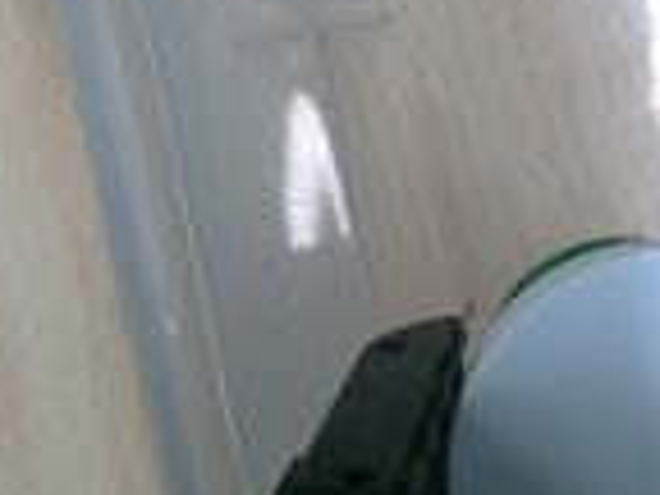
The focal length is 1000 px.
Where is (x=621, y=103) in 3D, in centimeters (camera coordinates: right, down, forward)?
(5.5, -2.8, 18.5)

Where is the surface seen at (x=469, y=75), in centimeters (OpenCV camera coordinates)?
(2.7, -3.2, 19.1)

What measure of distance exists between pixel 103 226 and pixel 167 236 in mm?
12

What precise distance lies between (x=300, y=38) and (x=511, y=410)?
12.7 centimetres

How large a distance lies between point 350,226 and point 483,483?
0.373ft

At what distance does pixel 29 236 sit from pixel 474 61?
90mm

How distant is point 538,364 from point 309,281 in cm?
11.5

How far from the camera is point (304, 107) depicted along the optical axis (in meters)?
0.20

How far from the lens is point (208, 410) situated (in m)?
0.20

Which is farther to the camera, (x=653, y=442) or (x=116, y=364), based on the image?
(x=116, y=364)

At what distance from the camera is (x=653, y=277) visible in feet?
0.27

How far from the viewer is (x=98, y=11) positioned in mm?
205

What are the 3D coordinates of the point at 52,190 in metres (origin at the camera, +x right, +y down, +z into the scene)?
(-0.050, -0.010, 0.206)

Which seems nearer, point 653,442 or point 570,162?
point 653,442

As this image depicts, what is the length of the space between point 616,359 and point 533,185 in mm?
110

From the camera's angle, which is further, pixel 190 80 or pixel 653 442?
pixel 190 80

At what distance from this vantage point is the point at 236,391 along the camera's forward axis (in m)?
0.20

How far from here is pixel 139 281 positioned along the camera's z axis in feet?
0.66

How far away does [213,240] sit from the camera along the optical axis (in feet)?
0.66

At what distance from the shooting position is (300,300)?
0.645 ft

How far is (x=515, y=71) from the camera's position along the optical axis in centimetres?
18.9
